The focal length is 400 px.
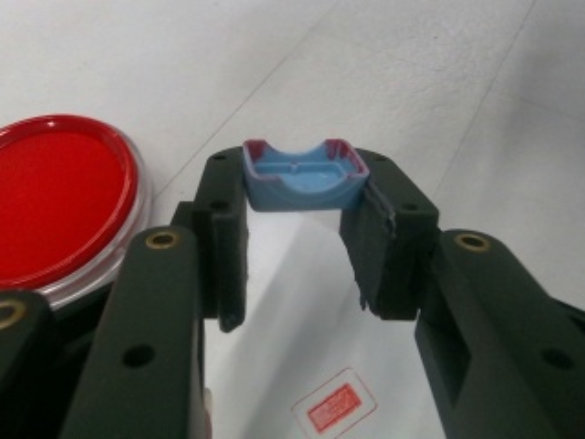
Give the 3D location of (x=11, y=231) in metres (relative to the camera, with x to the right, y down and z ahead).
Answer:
(-0.097, 0.004, 0.130)

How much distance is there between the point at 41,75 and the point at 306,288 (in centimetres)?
17.2

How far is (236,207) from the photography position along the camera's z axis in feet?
0.250

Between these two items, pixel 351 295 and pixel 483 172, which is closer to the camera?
pixel 351 295

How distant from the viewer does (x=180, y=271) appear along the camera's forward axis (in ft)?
0.213

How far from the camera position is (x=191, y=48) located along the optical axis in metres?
0.202

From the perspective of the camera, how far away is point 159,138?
169 millimetres

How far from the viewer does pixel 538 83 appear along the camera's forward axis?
190mm

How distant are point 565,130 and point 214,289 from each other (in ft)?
0.561

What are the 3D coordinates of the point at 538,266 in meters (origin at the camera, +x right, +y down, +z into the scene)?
(0.084, 0.016, 0.140)

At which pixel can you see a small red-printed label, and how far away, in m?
[333,403], 0.116 m

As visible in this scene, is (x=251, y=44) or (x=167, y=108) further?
(x=251, y=44)

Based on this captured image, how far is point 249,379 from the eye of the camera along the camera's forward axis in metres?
0.118

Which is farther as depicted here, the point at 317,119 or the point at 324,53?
the point at 324,53

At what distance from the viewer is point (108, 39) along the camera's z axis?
20.7 cm

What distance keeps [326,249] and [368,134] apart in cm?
5.9

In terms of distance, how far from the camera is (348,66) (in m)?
0.195

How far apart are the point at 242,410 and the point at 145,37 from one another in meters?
0.191

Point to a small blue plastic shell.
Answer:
(302,174)
